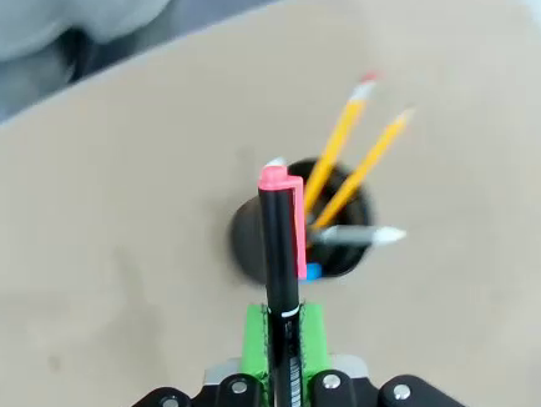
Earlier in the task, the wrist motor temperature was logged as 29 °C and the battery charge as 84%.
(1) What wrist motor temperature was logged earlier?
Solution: The wrist motor temperature was logged as 29 °C.
(2) How far does the pen holder at (340, 260) lie from the point of view of this shot? (in millimeters) A rough figure will do.
Solution: 307
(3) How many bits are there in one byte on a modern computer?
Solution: There are eight bits in one byte.
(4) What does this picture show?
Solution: A gripper with green fingers holds a black pen with a pink cap above a beige surface, near a dark cup containing yellow pencils and other writing tools.
(5) From this vantage point, how far off is the surface at (373, 54)? (in millimeters) A rough figure will do.
Solution: 471
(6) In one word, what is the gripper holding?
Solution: Pen
